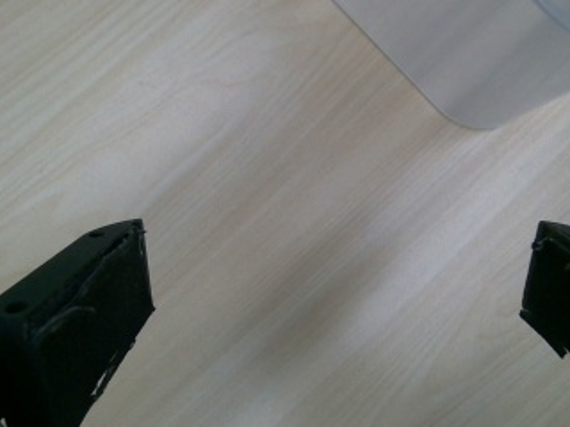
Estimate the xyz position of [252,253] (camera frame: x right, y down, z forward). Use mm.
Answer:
(-16, 19, 188)

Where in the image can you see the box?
(494,80)

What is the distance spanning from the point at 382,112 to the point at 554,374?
5.99 inches

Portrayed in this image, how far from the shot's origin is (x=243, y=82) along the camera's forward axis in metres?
0.19

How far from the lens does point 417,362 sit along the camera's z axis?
0.596 feet

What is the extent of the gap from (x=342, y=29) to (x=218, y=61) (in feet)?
0.21

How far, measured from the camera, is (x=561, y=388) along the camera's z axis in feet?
0.59

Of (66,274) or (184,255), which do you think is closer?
(66,274)

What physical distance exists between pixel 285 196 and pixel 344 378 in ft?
0.30

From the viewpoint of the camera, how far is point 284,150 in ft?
0.62

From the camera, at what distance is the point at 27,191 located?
0.632ft

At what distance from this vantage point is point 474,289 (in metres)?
0.18

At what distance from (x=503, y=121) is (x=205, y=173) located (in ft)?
0.47

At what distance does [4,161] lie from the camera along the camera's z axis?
0.19m

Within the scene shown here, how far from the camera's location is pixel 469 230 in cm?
18.5

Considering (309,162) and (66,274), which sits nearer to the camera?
(66,274)

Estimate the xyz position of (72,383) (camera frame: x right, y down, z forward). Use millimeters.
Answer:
(-36, 29, 67)
